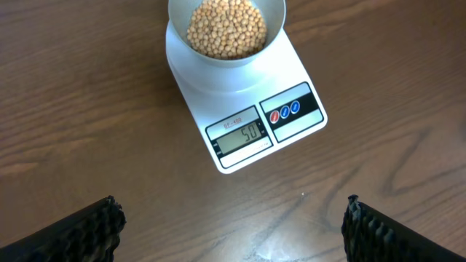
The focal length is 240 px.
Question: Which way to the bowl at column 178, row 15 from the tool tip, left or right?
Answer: Left

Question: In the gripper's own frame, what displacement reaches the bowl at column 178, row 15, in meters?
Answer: Left 0.059 meters, then up 0.073 meters, then forward 0.206 meters

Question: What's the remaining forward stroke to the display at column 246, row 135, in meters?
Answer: Approximately 0.184 meters

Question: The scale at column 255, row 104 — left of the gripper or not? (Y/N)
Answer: N

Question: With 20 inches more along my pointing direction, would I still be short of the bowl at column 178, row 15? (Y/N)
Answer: N

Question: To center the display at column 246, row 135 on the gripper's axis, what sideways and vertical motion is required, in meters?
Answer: Right 0.014 meters, then down 0.057 meters

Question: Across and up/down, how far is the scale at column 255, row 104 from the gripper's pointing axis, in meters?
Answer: Right 0.025 meters, then down 0.025 meters

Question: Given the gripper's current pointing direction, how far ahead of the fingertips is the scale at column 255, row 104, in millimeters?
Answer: Approximately 203 millimeters

